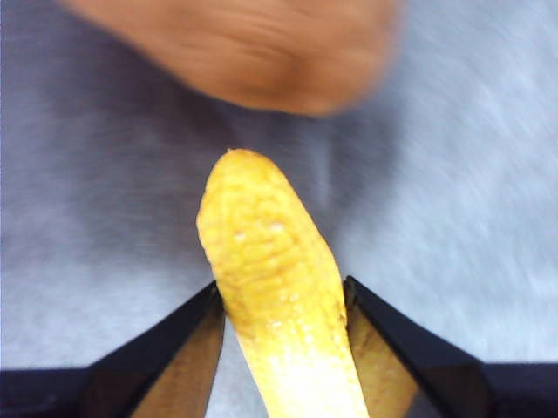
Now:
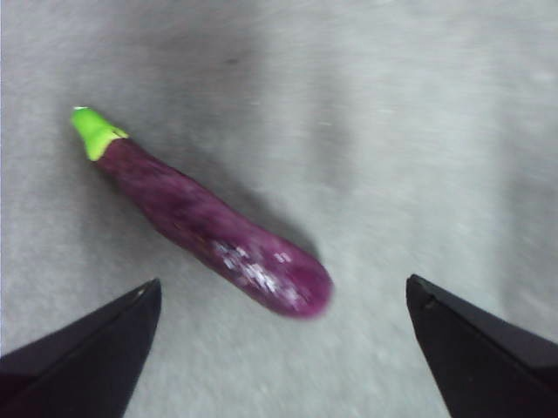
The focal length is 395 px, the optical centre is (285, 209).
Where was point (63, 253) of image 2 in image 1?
out of view
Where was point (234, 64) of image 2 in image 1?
out of view
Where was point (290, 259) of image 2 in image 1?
out of view
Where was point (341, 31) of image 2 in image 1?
out of view
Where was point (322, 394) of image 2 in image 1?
[458, 63]
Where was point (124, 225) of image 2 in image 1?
out of view
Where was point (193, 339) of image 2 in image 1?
out of view
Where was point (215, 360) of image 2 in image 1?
out of view
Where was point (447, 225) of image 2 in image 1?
out of view
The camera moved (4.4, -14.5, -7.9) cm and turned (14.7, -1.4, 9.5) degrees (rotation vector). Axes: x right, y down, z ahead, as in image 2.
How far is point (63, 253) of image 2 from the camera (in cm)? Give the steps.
In image 1: out of view, so can't triangulate
Estimated depth ≈ 21.7 cm
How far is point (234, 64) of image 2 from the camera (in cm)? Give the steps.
In image 1: out of view, so can't triangulate
Estimated depth ≈ 25.8 cm
